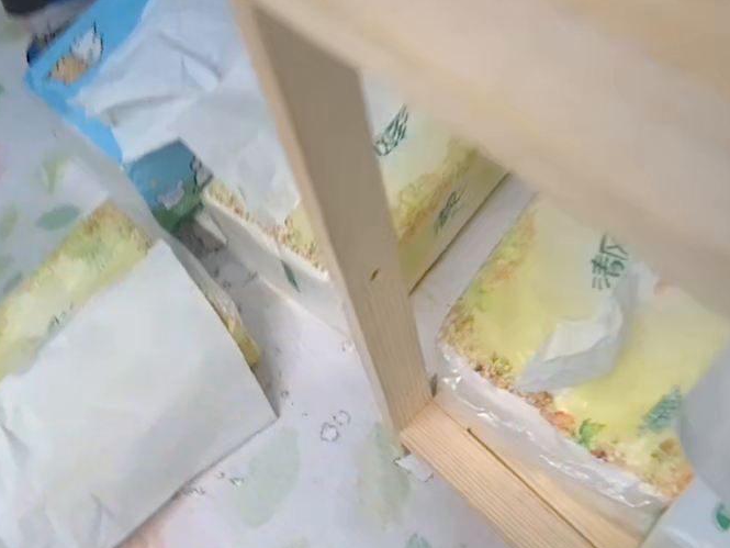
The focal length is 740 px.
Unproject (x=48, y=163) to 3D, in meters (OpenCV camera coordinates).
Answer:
(-0.192, -0.059, 0.452)

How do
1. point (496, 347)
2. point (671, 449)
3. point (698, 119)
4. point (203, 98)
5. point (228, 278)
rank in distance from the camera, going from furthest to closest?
1. point (228, 278)
2. point (203, 98)
3. point (496, 347)
4. point (671, 449)
5. point (698, 119)

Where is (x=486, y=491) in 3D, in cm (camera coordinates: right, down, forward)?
(4.6, 7.8, 27.4)

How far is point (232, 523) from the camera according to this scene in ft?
1.008

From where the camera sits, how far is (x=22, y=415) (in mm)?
296

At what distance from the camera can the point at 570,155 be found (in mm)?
102

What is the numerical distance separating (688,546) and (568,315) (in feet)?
0.259

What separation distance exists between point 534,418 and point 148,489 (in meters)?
0.165

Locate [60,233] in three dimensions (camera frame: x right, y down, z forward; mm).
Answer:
(-174, -19, 420)

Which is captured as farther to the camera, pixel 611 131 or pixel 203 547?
pixel 203 547

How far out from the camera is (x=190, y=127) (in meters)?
0.324

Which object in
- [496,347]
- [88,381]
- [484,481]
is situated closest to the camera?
[496,347]

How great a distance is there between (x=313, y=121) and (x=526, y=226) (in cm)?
12.5

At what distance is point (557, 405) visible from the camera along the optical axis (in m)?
0.249

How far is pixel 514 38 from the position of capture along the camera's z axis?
0.368ft

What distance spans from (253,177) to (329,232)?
14.0 centimetres

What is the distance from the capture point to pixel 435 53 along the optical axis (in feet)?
0.374

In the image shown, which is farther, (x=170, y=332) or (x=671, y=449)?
(x=170, y=332)

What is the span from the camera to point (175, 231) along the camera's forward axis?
1.314 ft

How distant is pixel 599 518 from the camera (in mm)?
264

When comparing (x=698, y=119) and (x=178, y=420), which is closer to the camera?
(x=698, y=119)

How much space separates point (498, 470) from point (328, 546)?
7.6 centimetres

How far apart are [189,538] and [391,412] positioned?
0.109 metres
